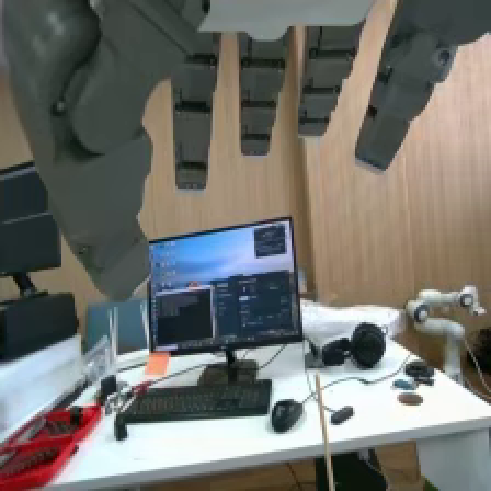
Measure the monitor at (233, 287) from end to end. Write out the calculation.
Real span ≈ 52.5 cm
Edges: (150, 295), (296, 281)
Span in the image = sqrt((296 - 150)^2 + (295 - 281)^2) = 147 px
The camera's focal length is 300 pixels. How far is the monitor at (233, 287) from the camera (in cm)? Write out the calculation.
Distance from the camera = focal length * real span / span in the image = 300 * 52.5 / 147 = 107.1 cm
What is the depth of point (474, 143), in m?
2.597
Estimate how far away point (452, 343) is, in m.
2.298
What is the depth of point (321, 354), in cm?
101.8
